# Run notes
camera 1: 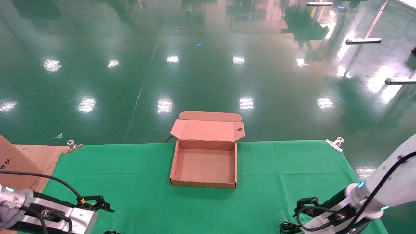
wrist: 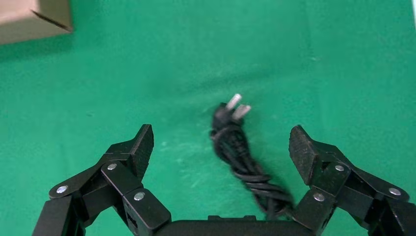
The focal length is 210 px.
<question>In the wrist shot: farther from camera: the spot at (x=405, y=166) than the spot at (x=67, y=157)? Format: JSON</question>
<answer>{"result": false}</answer>
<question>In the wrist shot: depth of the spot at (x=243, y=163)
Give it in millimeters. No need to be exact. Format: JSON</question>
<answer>{"result_mm": 236}</answer>
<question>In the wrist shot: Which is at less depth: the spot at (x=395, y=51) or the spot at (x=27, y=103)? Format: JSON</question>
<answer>{"result": "spot at (x=395, y=51)"}</answer>
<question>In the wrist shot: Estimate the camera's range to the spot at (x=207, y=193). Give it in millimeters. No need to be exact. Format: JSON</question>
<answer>{"result_mm": 259}</answer>
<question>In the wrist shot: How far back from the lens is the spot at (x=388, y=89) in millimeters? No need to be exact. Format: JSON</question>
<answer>{"result_mm": 230}</answer>
